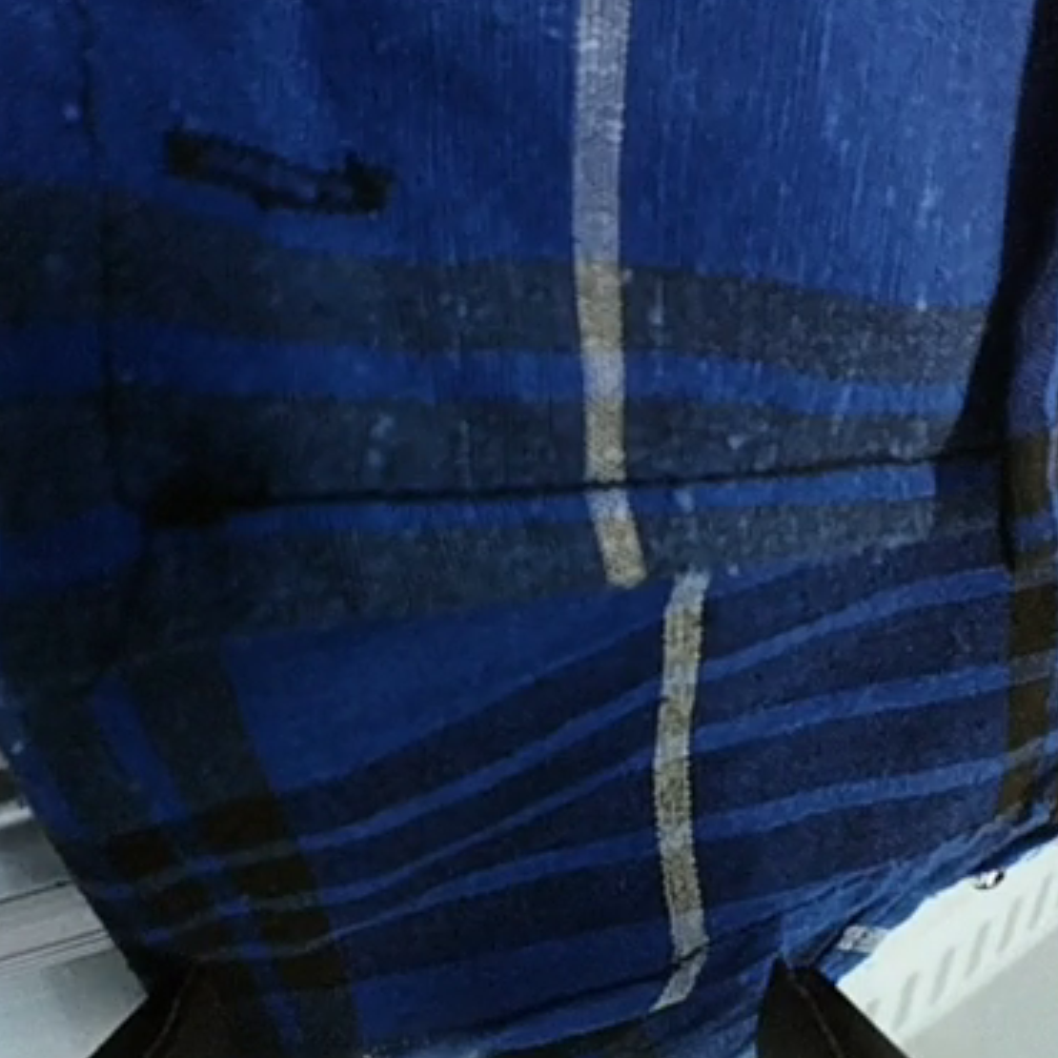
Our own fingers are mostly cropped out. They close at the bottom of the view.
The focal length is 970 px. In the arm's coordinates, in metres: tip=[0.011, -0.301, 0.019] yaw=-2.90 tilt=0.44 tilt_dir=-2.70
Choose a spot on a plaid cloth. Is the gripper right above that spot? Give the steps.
Plaid cloth: pixel (596, 464)
Where the gripper would land: (493, 1027)
Error right in the picture: about 0.005 m
Error up in the picture: about 0.063 m
Picture right, in the arm's axes = (cos(yaw), sin(yaw)) = (cos(-2.90), sin(-2.90)) = (-0.971, -0.239)
Picture up, in the arm's axes = (-sin(yaw), cos(yaw)) = (0.239, -0.971)
Move = error right * picture right + error up * picture up = 0.005 * (-0.971, -0.239) + 0.063 * (0.239, -0.971) = (0.010, -0.062) m
Target = tip + move = (0.011, -0.301) + (0.010, -0.062) = (0.021, -0.363) m
Distance to move = sqrt(0.010^2 + (-0.062)^2) = 0.063 m
Lined up (within 0.02 m)? 0.063 >= 0.02, so no
